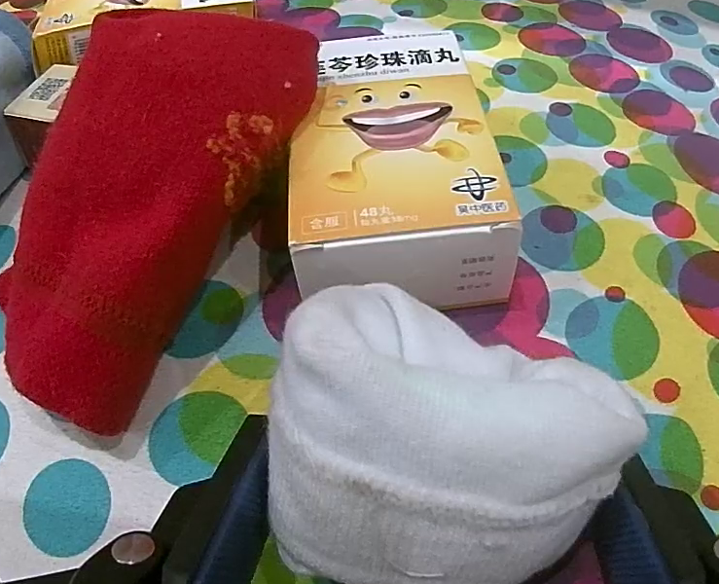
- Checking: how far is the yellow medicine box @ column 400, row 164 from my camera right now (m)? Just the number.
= 0.135
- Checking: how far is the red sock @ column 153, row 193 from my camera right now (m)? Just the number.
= 0.122
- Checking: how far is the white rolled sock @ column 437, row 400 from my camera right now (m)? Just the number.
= 0.077
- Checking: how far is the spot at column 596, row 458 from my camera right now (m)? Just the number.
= 0.076
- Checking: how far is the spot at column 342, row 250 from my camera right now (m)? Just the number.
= 0.124
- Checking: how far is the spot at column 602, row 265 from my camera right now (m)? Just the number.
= 0.149
